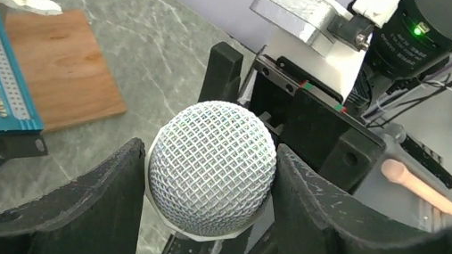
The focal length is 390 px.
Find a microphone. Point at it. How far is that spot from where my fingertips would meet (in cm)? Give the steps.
Where the fingertips would meet: pixel (211, 149), depth ~ 14.9 cm
Microphone: pixel (210, 154), depth ~ 12.6 cm
Forward = object depth - fingertip depth = 12.6 - 14.9 = -2.3 cm
Right of the fingertips ~ 0.1 cm
Down from the fingertips ~ -0.1 cm
Straight-line distance = sqrt(forward**2 + right**2 + down**2) = sqrt((-2.3)**2 + 0.1**2 + (-0.1)**2) = 2.3 cm
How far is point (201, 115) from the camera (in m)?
0.131
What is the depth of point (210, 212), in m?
0.124
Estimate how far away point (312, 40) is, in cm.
19.8
